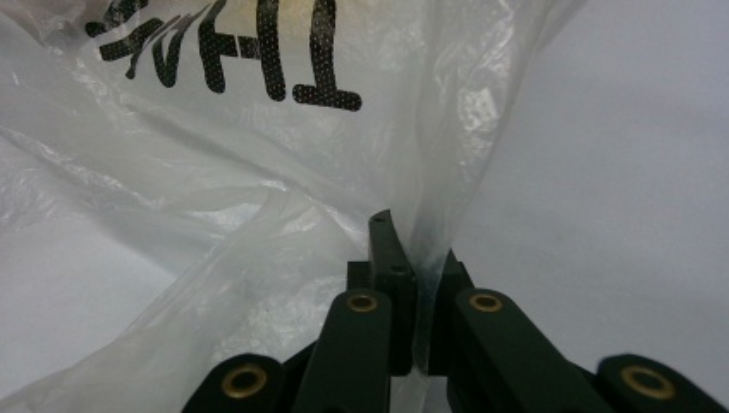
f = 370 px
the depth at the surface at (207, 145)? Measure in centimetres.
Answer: 17.5 cm
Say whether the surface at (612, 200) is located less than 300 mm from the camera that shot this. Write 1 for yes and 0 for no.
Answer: 1
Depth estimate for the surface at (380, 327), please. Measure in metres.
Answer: 0.066 m
